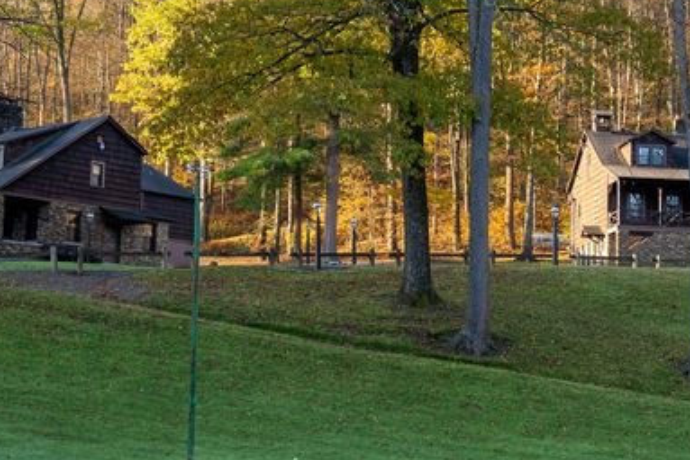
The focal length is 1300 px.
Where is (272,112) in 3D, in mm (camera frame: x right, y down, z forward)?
(-1622, -2668, 29711)

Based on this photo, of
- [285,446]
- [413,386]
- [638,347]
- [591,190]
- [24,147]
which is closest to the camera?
[285,446]

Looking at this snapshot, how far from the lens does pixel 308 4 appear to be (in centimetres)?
3080

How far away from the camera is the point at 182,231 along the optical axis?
61942mm

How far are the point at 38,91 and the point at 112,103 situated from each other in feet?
14.5

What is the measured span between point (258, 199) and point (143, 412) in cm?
2763

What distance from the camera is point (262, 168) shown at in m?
50.2

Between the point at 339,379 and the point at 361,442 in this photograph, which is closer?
the point at 361,442

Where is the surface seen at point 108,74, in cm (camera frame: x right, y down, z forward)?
(-1408, -931, 7911)

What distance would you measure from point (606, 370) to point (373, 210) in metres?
41.3

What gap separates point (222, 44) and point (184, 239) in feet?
107

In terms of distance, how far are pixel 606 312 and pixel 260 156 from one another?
18300mm

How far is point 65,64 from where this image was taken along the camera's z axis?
2195 inches

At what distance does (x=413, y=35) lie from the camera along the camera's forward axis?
32070 mm

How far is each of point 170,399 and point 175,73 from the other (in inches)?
353

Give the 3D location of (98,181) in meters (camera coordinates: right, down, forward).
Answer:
(-9.81, -1.96, 52.92)

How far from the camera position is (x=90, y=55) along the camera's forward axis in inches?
3185

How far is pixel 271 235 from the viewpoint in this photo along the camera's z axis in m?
71.2

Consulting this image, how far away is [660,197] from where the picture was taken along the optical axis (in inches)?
2226

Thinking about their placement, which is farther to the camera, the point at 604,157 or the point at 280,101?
the point at 604,157

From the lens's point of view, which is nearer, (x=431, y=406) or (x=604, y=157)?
(x=431, y=406)

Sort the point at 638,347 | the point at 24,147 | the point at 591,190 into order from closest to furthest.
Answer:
the point at 638,347 → the point at 24,147 → the point at 591,190

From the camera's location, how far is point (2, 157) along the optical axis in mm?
50842
